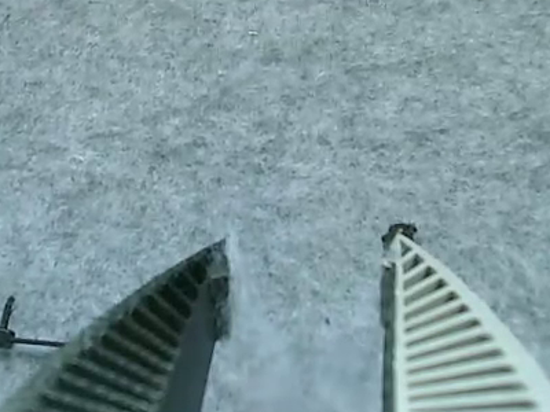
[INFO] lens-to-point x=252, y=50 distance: 0.196 m
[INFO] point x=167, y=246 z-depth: 0.178 m
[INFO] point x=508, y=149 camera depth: 0.176 m
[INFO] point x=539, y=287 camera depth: 0.163 m
